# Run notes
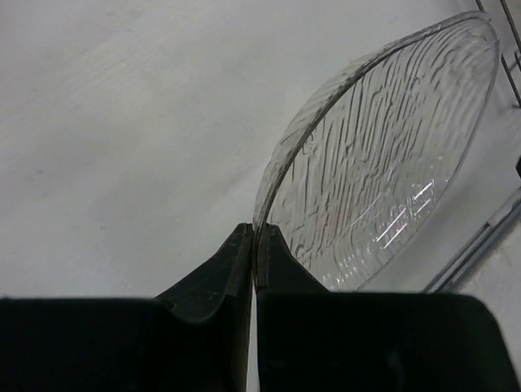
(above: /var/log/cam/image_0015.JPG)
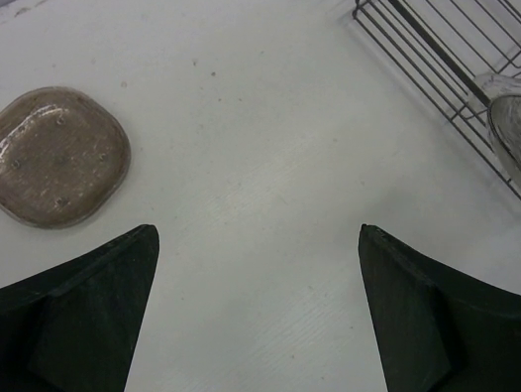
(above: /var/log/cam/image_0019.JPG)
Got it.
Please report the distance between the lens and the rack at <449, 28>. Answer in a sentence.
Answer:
Looking through the camera, the rack at <449, 28> is about 53.4 centimetres away.
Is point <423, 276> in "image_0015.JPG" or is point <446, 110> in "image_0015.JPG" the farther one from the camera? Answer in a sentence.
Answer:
Depth comparison of point <423, 276> in "image_0015.JPG" and point <446, 110> in "image_0015.JPG": the farther is point <423, 276> in "image_0015.JPG".
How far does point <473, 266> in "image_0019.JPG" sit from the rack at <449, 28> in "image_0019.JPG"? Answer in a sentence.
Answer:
The segment joining the rack at <449, 28> in "image_0019.JPG" and point <473, 266> in "image_0019.JPG" has a length of 33.0 centimetres.
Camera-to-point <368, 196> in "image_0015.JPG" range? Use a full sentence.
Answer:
The camera's distance to point <368, 196> in "image_0015.JPG" comes out to 20.2 centimetres.
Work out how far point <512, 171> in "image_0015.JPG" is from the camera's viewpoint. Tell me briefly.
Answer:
Point <512, 171> in "image_0015.JPG" is at a depth of 47.4 centimetres.
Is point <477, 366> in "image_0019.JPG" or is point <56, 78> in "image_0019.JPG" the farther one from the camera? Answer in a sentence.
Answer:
Comparing point <477, 366> in "image_0019.JPG" with point <56, 78> in "image_0019.JPG", the object at greater depth is point <56, 78> in "image_0019.JPG".
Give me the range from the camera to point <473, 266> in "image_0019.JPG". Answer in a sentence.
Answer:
The range from the camera to point <473, 266> in "image_0019.JPG" is 47.7 centimetres.
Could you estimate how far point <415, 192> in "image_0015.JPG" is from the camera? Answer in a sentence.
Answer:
From the look of it, point <415, 192> in "image_0015.JPG" is 21.5 centimetres from the camera.
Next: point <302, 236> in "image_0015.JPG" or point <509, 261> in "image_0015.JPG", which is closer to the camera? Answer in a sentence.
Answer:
Measured from the camera, the closer of point <302, 236> in "image_0015.JPG" and point <509, 261> in "image_0015.JPG" is point <302, 236> in "image_0015.JPG".
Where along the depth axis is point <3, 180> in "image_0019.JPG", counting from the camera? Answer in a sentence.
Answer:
The camera sees point <3, 180> in "image_0019.JPG" at a depth of 40.6 centimetres.
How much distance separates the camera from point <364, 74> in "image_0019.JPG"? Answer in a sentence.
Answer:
Point <364, 74> in "image_0019.JPG" has a depth from the camera of 50.7 centimetres.
